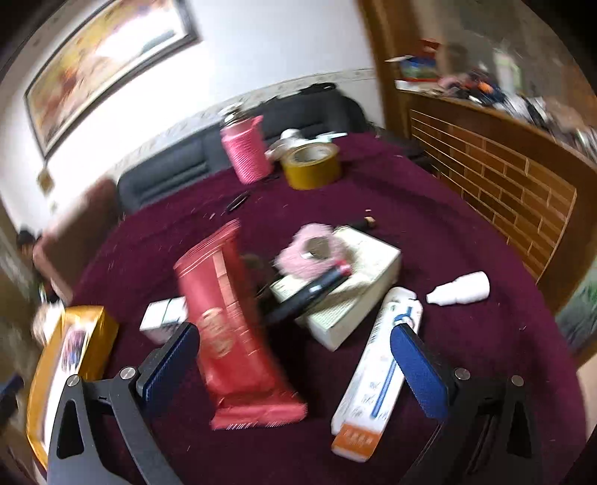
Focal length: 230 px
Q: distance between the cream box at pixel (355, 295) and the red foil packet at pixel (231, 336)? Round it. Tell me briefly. About 10 centimeters.
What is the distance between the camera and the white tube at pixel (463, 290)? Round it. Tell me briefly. 17 centimeters or so.
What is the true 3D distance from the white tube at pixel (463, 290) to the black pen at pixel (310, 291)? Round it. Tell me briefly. Approximately 14 centimeters.
